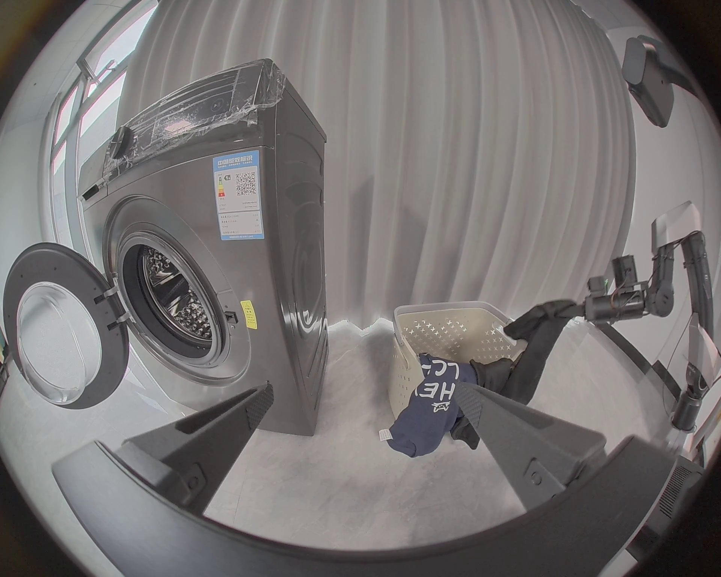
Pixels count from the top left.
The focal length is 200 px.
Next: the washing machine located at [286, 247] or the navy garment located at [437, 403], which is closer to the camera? washing machine
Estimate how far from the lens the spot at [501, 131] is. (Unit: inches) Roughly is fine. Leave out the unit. 23
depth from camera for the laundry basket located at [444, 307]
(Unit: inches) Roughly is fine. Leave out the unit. 24
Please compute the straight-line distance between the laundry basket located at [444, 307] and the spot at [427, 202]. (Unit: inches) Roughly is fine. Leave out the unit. 17
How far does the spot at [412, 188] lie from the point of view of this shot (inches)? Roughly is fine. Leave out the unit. 29
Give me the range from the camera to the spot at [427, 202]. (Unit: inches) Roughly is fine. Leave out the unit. 29
